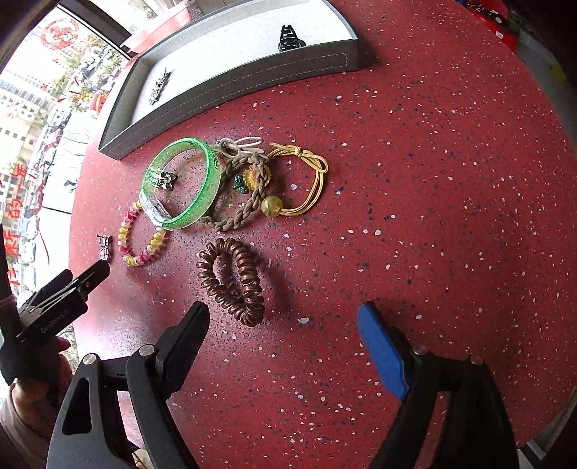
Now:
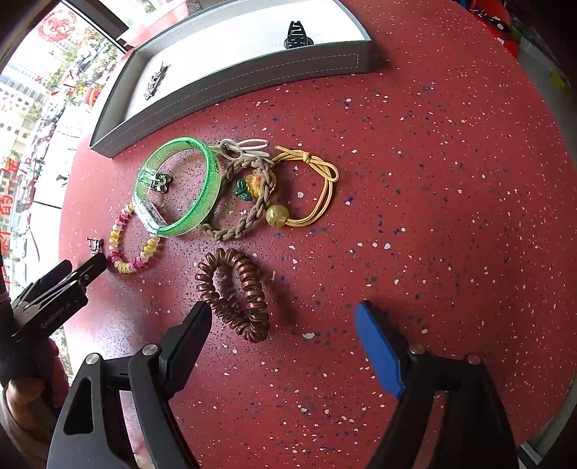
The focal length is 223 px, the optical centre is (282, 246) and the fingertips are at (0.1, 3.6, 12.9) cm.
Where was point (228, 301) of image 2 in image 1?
[227, 288]
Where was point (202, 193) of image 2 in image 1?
[202, 188]
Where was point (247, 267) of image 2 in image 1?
[244, 254]
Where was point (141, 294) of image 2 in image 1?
[147, 286]
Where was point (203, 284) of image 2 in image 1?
[205, 271]
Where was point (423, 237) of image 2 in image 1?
[414, 223]
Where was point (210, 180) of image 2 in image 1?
[210, 176]
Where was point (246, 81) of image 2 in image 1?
[243, 84]
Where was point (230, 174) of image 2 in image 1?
[229, 170]
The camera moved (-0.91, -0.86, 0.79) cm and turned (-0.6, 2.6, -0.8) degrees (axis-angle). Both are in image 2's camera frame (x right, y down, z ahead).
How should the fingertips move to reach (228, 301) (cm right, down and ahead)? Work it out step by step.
Match in image 1: (227, 288)
Lens distortion: small
Without the rotation = (227, 288) rotated by (0.6, -2.6, 0.8) degrees = (216, 285)
Disparity in y = 285 - 301 = -16 px
Pixels from centre = 285 - 246 = 39 px
Depth = (focal length * move down - pixels from centre * move ahead) / disparity = (223 * (-0.86) - 39 * 0.79) / (-16) = (-191.78 - 30.81) / (-16) = -222.59 / (-16) = 13.9 cm
Right of the camera ~ -3.5 cm
Down from the camera ~ 3.6 cm
Offset = (right, down, depth) - fingertips = (-3.5, 3.6, 13.9) - (0.1, 3.6, 12.9) = (-3.6, 0.0, 1.0) cm
Between the fingers? maybe
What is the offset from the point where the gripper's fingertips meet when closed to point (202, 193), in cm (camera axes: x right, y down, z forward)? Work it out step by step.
Match in image 1: (202, 188)
Lens distortion: small
Without the rotation = (202, 188) rotated by (0.6, -2.6, 0.8) degrees = (191, 183)
Disparity in x = 191 - 202 = -11 px
Pixels from centre = 191 - 282 = -91 px
Depth = (focal length * move right - pixels from centre * move ahead) / disparity = (223 * (-0.91) - (-91) * 0.79) / (-11) = (-202.93 - (-71.89)) / (-11) = -131.04 / (-11) = 11.9 cm
Right of the camera ~ -4.6 cm
Down from the camera ~ -3.0 cm
Offset = (right, down, depth) - fingertips = (-4.6, -3.0, 11.9) - (0.1, 3.6, 12.9) = (-4.7, -6.6, -1.0) cm
Between the fingers? no
